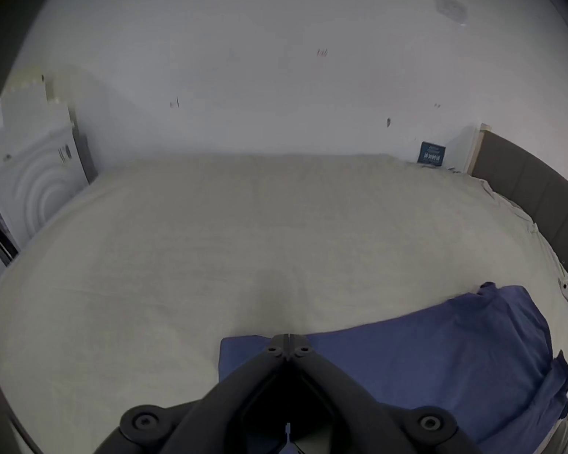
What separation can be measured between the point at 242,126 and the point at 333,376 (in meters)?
0.969

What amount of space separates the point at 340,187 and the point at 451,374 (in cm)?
51.9

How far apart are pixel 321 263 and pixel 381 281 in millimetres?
108

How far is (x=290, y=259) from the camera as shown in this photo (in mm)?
348

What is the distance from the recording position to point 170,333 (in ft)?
0.760

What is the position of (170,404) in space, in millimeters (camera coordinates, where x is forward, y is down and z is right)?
(157, 202, -136)

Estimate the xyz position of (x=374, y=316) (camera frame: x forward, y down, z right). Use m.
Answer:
(0.262, 0.127, 0.131)

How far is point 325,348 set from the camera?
0.733ft

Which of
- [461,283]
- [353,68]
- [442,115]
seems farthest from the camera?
[442,115]

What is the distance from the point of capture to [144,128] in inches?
32.06

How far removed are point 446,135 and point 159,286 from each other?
1368mm

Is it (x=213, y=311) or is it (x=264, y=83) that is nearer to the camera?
(x=213, y=311)

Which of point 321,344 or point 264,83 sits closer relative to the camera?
point 321,344

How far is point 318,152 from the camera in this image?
0.941 m

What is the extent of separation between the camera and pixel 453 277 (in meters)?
0.312

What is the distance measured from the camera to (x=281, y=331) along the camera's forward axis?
24.6 cm

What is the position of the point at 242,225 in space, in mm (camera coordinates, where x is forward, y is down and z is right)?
(424, -4, -85)

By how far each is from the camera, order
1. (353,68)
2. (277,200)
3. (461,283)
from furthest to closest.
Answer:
(353,68)
(277,200)
(461,283)

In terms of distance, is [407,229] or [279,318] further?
[407,229]

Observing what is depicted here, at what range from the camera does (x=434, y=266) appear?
1.108 ft

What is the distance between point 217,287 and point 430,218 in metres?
0.533

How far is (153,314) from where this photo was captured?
0.252 m

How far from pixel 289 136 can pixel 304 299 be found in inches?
31.50
